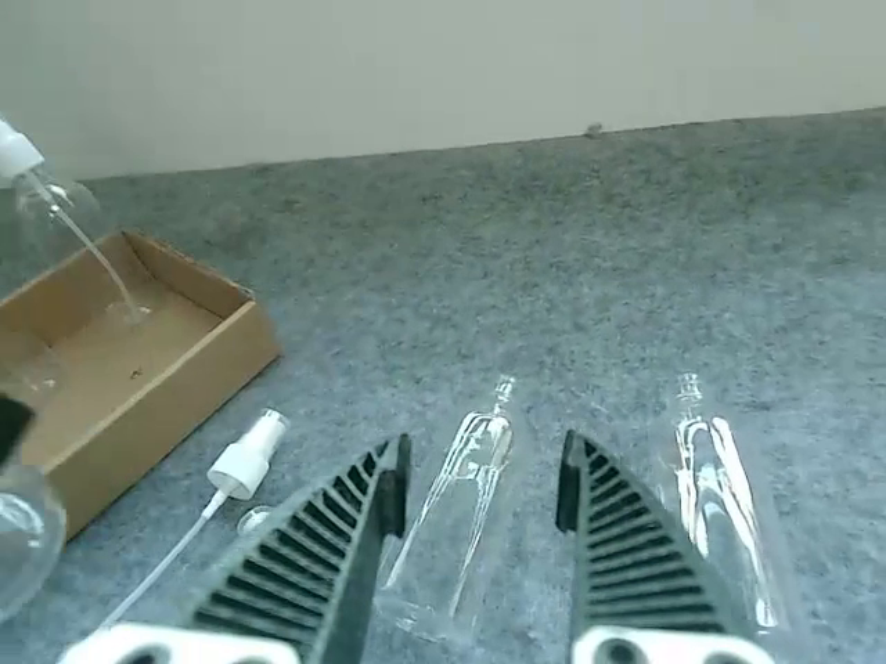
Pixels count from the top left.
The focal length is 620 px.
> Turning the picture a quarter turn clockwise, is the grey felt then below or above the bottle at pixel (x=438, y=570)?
Below
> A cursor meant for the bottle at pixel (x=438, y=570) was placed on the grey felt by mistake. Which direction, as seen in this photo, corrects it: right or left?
Left
